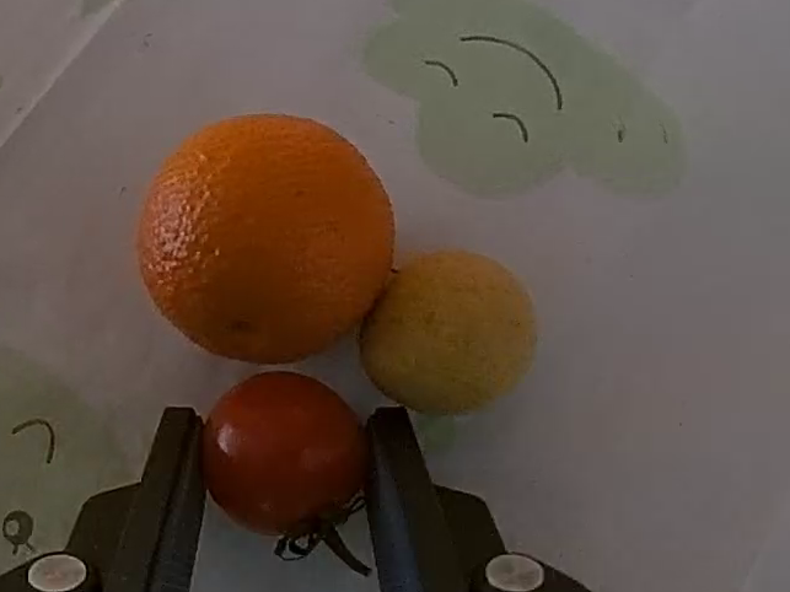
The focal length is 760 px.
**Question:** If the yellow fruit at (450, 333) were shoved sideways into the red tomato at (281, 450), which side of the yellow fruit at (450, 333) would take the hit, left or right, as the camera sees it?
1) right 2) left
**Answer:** 2)

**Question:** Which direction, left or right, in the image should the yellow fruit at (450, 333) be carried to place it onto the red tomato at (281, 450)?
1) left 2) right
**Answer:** 1)

